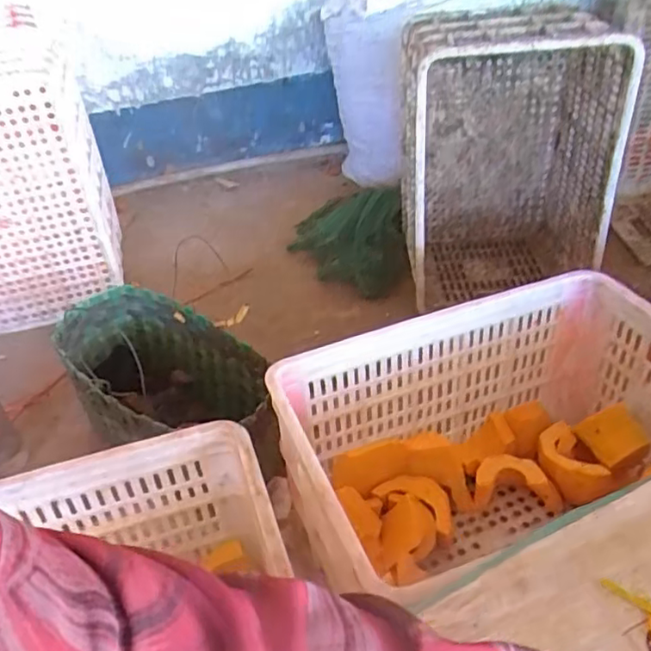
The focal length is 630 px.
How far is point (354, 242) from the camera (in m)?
1.48
